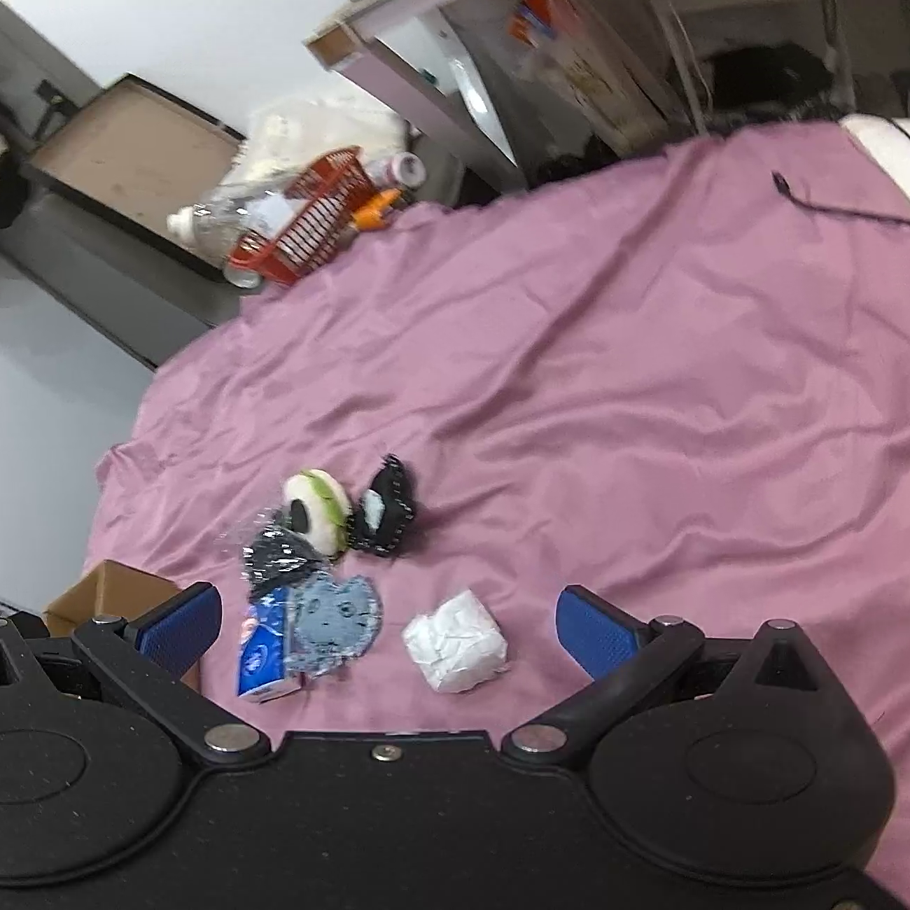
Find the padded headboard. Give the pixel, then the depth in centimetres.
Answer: Can't see any padded headboard
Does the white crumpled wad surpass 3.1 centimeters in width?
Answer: Yes
